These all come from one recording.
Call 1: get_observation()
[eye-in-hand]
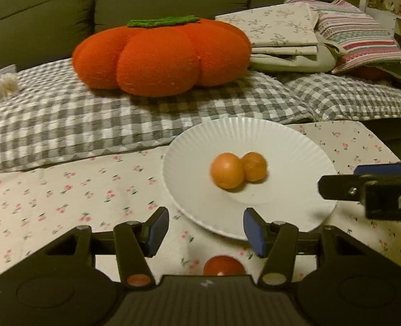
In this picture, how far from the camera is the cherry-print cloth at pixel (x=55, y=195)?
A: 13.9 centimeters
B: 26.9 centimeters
B: 26.9 centimeters
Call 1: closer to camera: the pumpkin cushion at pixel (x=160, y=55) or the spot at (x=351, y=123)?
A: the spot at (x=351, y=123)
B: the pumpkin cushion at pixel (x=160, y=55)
B: the pumpkin cushion at pixel (x=160, y=55)
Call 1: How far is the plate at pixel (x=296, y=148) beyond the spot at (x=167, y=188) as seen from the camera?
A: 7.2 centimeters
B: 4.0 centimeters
A: 7.2 centimeters
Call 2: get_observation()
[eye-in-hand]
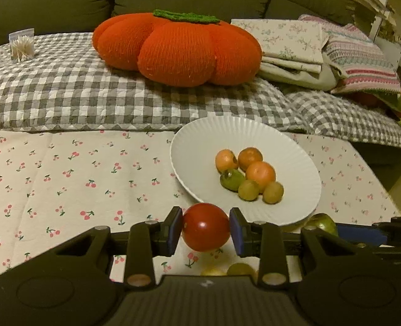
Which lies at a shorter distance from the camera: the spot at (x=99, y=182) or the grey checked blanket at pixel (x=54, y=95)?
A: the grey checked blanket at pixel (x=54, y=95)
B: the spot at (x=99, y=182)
B: the spot at (x=99, y=182)
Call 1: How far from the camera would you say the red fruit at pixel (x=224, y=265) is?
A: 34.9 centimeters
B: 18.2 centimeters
B: 18.2 centimeters
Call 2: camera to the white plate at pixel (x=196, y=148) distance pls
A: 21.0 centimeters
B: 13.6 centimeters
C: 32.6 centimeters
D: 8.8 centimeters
C: 32.6 centimeters
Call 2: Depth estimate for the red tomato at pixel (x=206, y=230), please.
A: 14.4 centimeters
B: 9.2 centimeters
A: 14.4 centimeters
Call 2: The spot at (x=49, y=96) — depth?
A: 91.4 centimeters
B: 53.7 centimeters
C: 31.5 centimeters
C: 31.5 centimeters
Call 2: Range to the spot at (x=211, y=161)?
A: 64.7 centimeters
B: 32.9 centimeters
B: 32.9 centimeters
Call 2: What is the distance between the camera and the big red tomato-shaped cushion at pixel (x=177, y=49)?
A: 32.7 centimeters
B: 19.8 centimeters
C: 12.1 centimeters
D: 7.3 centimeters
A: 32.7 centimeters
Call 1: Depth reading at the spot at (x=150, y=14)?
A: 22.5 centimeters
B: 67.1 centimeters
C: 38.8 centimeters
B: 67.1 centimeters
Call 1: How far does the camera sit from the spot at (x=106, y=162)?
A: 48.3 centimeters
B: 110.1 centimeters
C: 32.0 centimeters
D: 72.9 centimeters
C: 32.0 centimeters
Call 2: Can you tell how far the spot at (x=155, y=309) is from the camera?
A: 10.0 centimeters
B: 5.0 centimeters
B: 5.0 centimeters
